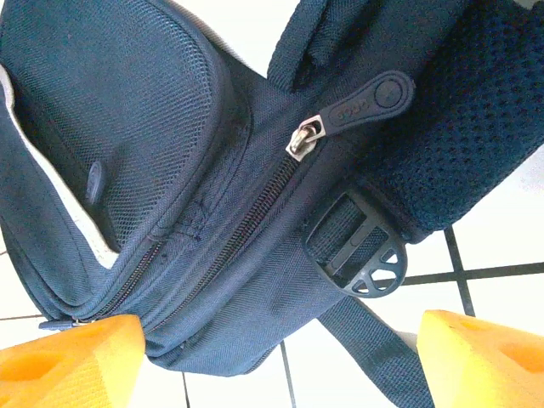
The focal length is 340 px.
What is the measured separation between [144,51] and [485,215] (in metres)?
0.16

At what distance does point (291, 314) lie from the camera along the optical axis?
14.1 cm

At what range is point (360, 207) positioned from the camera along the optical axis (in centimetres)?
11.2

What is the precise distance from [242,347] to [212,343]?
0.59 inches

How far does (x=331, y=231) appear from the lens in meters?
0.12

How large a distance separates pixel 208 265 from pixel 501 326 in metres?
0.10

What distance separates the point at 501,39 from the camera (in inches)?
3.66

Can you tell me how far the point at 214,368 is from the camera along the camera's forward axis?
0.565 feet

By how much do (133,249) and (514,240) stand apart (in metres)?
0.15

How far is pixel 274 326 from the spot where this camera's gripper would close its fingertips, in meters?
0.06

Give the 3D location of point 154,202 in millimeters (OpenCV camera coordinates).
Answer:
(-49, -2, 139)

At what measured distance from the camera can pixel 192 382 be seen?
0.795 feet

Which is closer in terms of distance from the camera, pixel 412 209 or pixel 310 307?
pixel 412 209

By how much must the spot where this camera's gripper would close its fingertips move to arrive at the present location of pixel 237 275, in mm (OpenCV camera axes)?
(-16, -6, 46)

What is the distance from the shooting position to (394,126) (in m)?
0.11

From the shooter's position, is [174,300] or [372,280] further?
[174,300]

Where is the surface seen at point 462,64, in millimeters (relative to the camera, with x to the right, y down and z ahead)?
(57, -43, 99)

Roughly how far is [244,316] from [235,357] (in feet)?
0.10

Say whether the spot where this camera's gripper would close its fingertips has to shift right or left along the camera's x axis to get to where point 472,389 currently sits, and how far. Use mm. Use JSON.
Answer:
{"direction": "right", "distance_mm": 40}

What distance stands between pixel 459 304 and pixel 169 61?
156 millimetres

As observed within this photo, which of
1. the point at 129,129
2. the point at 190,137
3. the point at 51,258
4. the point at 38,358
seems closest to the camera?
the point at 38,358

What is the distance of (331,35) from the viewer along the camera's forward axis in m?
0.11

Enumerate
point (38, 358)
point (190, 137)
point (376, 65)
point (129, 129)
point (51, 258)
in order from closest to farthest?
point (38, 358)
point (376, 65)
point (190, 137)
point (129, 129)
point (51, 258)

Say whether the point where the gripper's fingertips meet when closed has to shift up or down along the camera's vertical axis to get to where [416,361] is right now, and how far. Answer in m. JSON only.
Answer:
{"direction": "down", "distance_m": 0.031}

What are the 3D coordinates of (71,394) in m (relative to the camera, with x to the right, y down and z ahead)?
(-0.038, 0.036, 0.064)

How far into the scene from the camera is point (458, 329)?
0.08 meters

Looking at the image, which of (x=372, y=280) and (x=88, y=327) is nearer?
(x=88, y=327)
